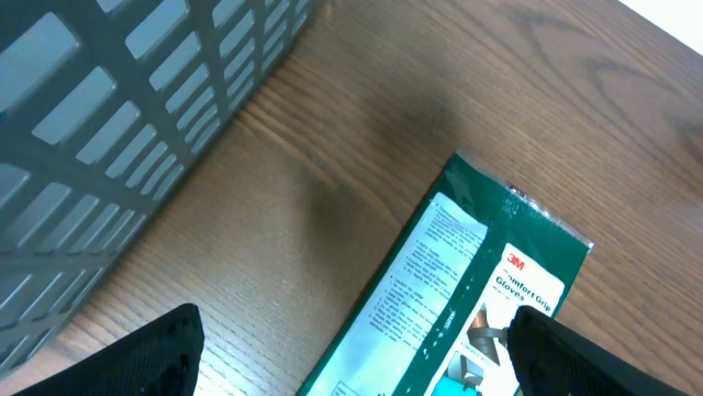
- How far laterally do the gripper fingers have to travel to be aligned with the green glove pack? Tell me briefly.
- From here, 10.3 cm to the right.
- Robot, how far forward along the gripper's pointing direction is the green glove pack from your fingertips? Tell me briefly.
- Roughly 16.0 cm.
